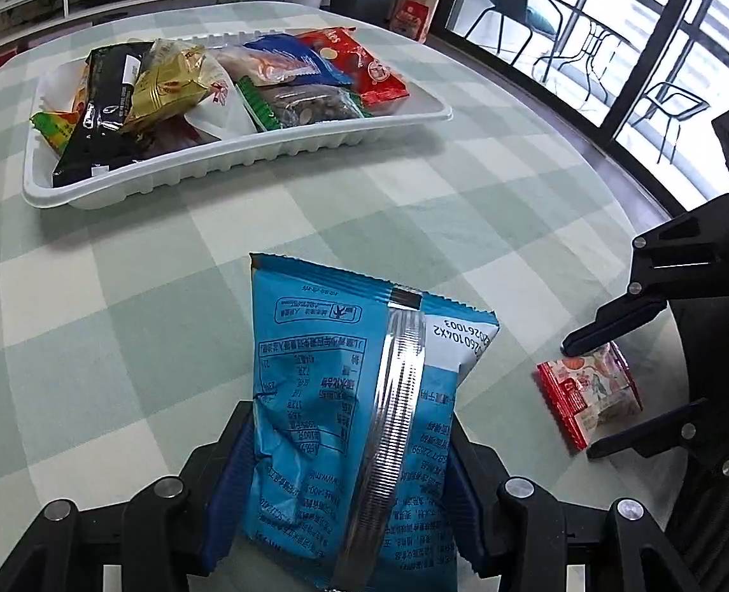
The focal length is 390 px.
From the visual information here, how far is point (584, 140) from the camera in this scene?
191.1 centimetres

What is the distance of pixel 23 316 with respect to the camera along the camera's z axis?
0.118m

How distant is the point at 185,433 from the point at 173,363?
1.07 inches

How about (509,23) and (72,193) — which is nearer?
(72,193)

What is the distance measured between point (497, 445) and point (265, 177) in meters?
0.172

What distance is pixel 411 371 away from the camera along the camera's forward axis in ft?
0.304

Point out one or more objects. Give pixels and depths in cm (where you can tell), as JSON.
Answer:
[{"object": "blue pouch", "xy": [291, 49], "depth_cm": 24.5}, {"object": "blue snack packet", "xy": [354, 413], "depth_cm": 8.9}, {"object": "red bag", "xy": [368, 70], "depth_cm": 25.7}, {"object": "black packet", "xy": [106, 107], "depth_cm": 15.5}, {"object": "white ribbed tray", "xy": [240, 158]}]

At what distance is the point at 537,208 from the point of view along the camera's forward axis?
0.838 ft

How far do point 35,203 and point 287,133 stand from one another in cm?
12.5

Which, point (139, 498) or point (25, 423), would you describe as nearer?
point (139, 498)

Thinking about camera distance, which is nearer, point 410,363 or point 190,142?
point 410,363

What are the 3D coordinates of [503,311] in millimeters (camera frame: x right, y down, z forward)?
(68, 7, 184)

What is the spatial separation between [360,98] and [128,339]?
0.664 feet

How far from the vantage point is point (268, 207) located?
0.187m

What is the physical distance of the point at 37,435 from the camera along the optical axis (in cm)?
9.6

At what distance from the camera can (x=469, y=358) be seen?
0.100 meters

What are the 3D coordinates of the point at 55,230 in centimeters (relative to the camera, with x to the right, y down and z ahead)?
(-15.0, -3.4, 14.7)

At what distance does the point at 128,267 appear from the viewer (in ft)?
0.481
